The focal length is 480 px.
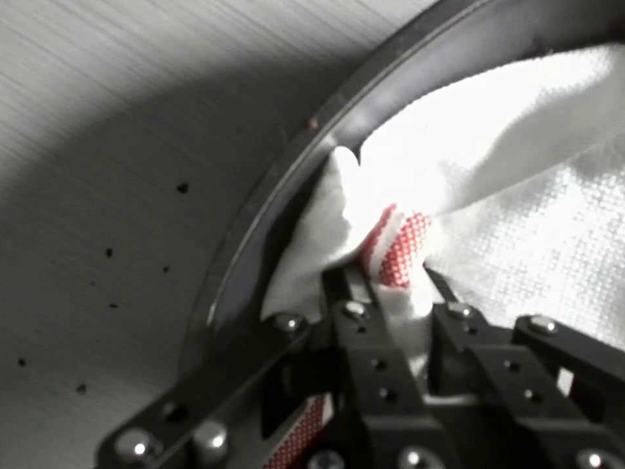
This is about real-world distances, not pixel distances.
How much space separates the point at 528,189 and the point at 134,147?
14.5 centimetres

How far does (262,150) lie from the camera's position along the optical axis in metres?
0.172

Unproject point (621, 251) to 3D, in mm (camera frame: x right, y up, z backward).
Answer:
(112, -6, -181)

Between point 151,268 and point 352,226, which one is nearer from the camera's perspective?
point 352,226

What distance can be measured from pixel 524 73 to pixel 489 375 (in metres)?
0.111

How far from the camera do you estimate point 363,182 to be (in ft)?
0.531

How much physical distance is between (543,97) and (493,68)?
0.064 ft

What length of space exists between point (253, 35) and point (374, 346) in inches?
4.43

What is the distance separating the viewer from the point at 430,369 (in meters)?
0.132

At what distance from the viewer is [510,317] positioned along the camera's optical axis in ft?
0.592

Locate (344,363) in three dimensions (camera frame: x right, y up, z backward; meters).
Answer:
(0.007, -0.028, -0.103)

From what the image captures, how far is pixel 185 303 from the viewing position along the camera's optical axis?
190 millimetres

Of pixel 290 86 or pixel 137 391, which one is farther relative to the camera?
pixel 137 391

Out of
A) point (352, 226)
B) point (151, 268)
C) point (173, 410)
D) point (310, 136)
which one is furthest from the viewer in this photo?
point (151, 268)

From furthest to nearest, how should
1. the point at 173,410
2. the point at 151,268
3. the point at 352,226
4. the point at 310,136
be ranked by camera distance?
the point at 151,268 → the point at 352,226 → the point at 310,136 → the point at 173,410

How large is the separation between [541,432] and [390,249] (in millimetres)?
81

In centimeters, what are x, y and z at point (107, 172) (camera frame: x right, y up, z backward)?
(-7.7, 2.3, -17.5)

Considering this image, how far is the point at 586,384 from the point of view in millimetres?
112

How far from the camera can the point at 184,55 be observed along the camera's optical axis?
0.533ft

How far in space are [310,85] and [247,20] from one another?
0.098 ft

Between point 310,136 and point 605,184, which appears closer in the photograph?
point 310,136

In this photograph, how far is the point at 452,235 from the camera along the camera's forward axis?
0.180m

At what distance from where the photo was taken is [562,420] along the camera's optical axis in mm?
85
